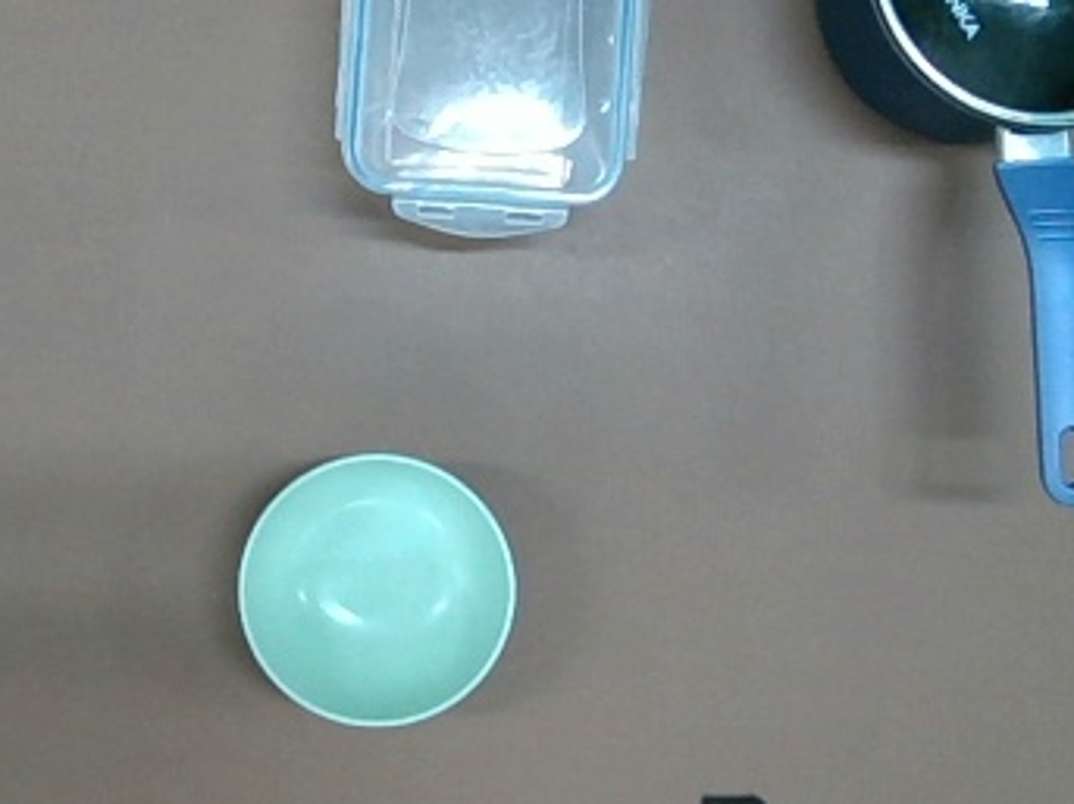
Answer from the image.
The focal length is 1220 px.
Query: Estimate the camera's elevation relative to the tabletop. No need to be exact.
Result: Around 0.63 meters
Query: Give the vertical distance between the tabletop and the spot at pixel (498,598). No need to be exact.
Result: Around 0.02 meters
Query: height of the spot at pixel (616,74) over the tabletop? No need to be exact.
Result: Around 0.04 meters
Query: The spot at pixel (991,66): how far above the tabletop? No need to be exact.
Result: Around 0.06 meters
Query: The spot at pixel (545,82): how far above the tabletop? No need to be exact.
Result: Around 0.03 meters
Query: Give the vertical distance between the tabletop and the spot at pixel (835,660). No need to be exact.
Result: Around 0.00 meters
